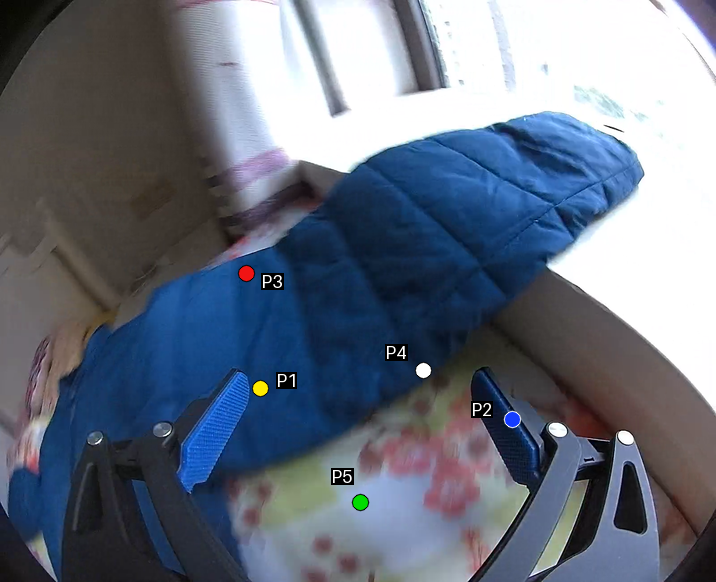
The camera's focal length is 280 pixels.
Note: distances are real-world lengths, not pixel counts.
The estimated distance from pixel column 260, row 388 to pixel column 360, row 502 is nine centimetres.
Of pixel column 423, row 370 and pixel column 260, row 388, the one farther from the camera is pixel column 260, row 388.
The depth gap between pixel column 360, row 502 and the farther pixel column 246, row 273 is ten centimetres.
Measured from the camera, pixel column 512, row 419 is seven centimetres away.
